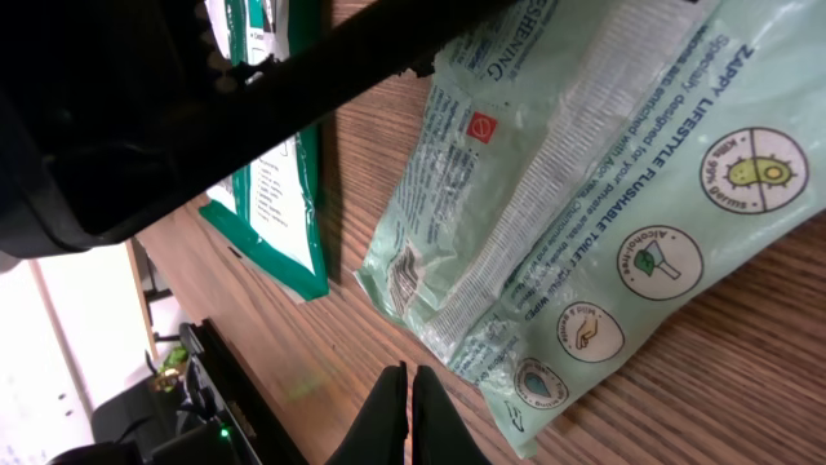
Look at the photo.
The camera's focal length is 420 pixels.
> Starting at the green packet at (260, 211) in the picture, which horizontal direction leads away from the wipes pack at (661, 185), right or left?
left
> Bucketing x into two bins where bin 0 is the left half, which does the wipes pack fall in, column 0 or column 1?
column 1
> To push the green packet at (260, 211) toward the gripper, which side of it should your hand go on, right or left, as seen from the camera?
left
